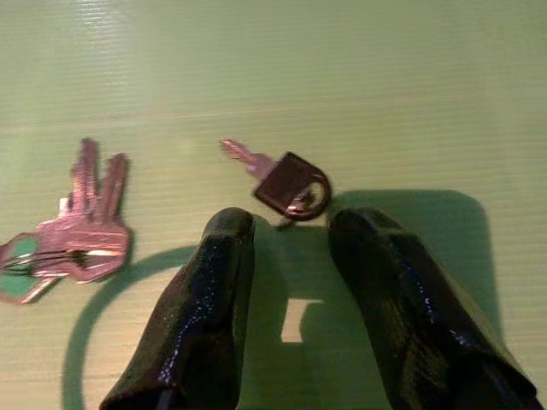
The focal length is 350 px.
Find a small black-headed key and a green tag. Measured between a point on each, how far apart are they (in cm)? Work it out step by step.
Small black-headed key: at (291, 183), depth ≈ 11.4 cm
Green tag: at (14, 283), depth ≈ 10.7 cm
Difference in the image plane ≈ 9.2 cm
Depth difference = 11.4 - 10.7 = 0.7 cm
Distance = √(difference in the image plane² + depth difference²) = √(9.2² + 0.7²) = 9.2 cm
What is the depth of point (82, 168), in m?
0.122
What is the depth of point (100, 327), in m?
0.103
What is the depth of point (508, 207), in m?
0.111
